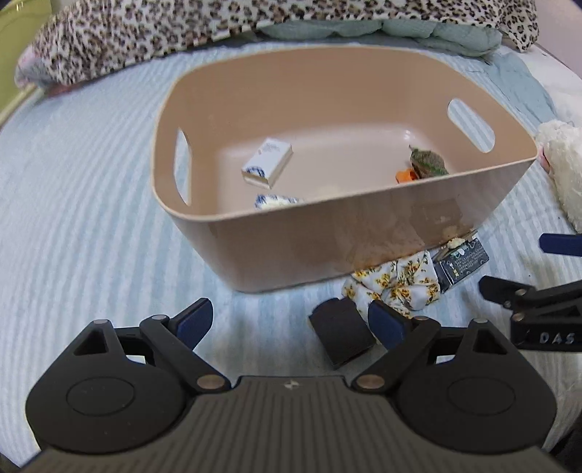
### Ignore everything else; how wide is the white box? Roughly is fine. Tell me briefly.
Maybe 4 centimetres.

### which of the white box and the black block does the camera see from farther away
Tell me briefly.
The white box is the more distant one.

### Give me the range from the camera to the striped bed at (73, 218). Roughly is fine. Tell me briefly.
Somewhere near 25 centimetres.

